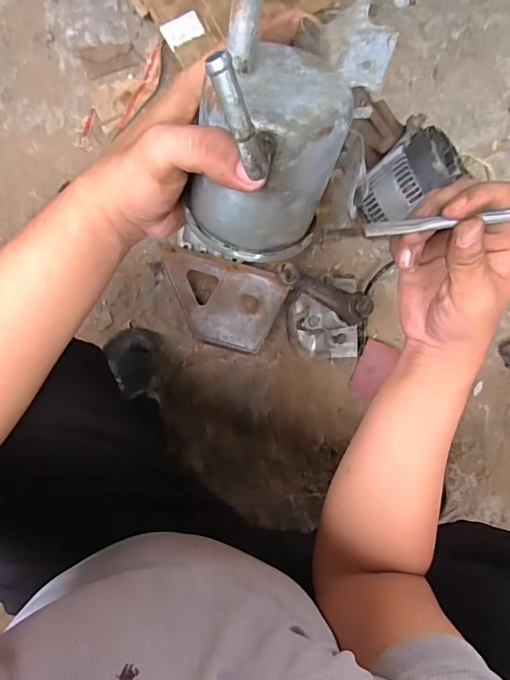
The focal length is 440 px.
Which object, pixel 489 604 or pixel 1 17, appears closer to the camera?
pixel 489 604

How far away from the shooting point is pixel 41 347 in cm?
30.2

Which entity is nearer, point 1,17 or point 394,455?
point 394,455

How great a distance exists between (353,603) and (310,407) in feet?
1.546

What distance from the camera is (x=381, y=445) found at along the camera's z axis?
16.33 inches

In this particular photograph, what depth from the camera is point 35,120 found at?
84.5cm

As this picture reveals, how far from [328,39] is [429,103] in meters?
0.750

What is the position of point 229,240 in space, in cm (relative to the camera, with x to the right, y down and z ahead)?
(-1.9, -5.9, 31.0)

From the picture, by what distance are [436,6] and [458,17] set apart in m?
0.045

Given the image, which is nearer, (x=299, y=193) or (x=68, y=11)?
(x=299, y=193)

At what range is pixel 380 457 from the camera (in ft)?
1.353

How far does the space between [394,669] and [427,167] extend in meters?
0.680

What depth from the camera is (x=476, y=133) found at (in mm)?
956

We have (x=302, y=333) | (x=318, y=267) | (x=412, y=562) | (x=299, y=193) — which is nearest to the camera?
(x=299, y=193)

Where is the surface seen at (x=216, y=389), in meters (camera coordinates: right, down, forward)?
(-0.076, 0.104, 0.813)

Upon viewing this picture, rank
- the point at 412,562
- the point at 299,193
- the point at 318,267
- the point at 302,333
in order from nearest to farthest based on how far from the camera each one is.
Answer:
1. the point at 299,193
2. the point at 412,562
3. the point at 302,333
4. the point at 318,267

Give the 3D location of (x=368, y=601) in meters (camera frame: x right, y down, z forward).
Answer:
(0.102, 0.240, 0.371)

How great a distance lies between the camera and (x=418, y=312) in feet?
1.332

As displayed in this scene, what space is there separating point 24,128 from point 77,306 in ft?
2.260

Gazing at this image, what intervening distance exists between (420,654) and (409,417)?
7.58 inches

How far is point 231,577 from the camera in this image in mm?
351

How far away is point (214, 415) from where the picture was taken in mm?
803

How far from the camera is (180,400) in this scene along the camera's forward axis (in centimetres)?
80.3
